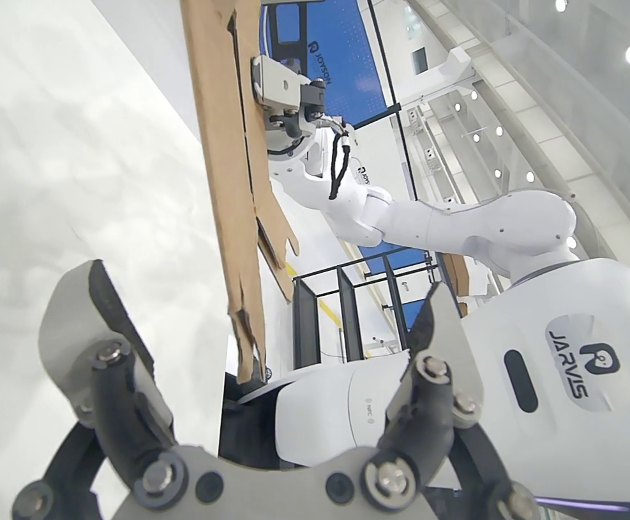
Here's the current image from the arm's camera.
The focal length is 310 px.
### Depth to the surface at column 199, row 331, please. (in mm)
around 455 millimetres

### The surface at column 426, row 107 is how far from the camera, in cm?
around 570.2 centimetres

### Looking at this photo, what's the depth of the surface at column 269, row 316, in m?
around 1.955 metres

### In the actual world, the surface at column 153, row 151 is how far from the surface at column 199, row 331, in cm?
around 29.2 centimetres

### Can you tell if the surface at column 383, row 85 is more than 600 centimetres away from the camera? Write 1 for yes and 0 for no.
0

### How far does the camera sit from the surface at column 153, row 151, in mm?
around 458 millimetres

